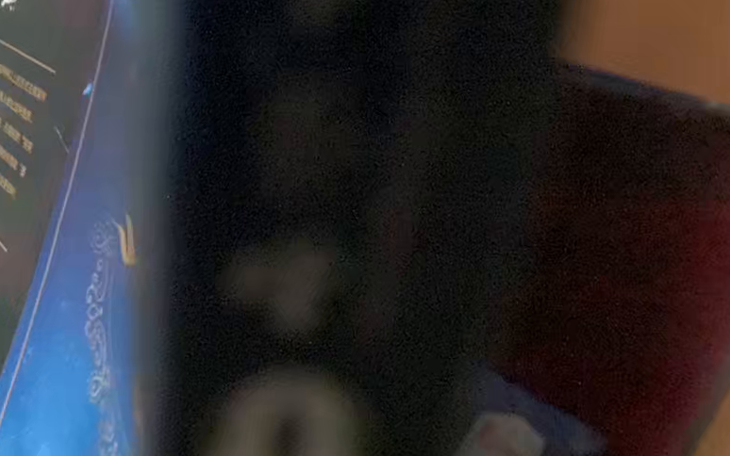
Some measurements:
(1) Tell me the distance from the camera to the surface at [568, 236]. In inches, please. Reply in plain English.
Solution: Estimated at 4.4 in.
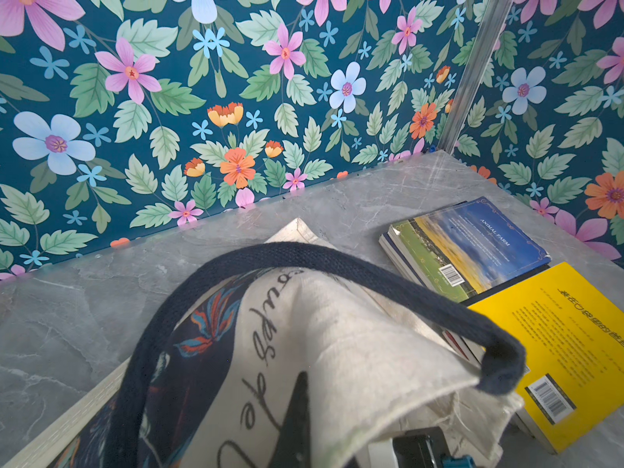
(2) Tell me the distance from the camera to the surface at [139, 228]. In inches, please. Reply in plain English.
Solution: Estimated at 20.2 in.
